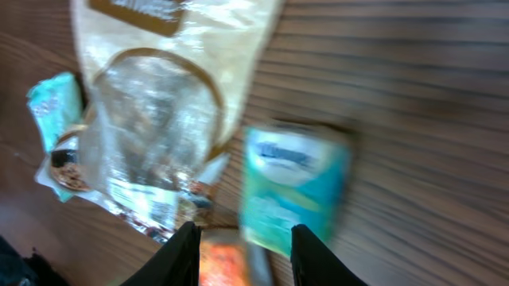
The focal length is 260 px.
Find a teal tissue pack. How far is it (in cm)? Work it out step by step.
Pixel: (297, 158)
Opposite edges: (243, 185), (341, 193)
Span in the image = √((341 - 243)² + (193 - 185)²) = 98 px
Physical span ≈ 5.2 cm
Depth = focal length × physical span / span in the image = 260 × 5.2 / 98 = 13.8 cm
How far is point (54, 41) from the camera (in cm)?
25.6
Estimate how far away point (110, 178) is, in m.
0.186
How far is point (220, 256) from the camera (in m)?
0.174
